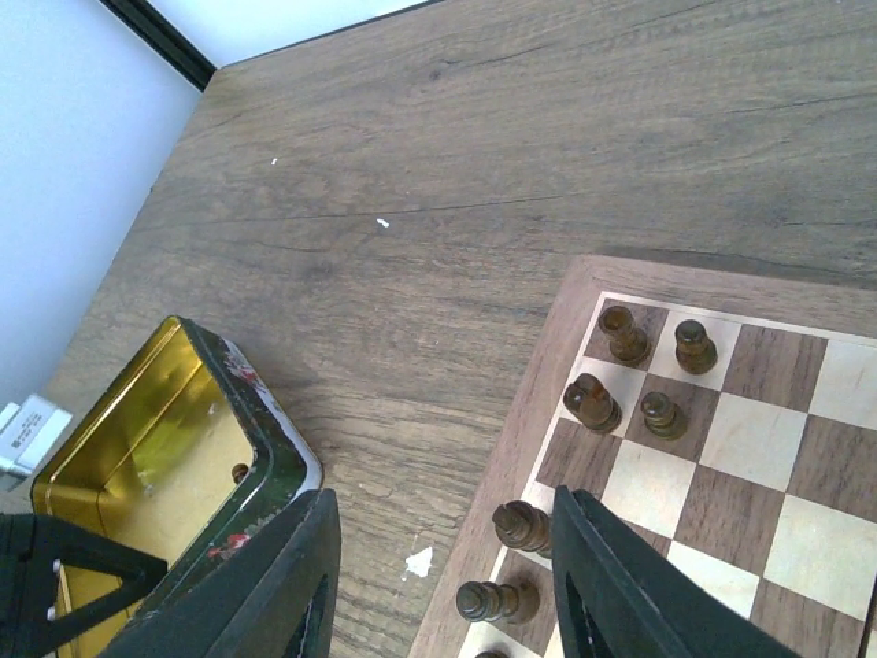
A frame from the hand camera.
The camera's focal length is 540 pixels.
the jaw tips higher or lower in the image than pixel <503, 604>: higher
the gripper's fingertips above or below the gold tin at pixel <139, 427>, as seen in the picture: below
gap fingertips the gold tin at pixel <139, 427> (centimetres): 40
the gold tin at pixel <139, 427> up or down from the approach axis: down
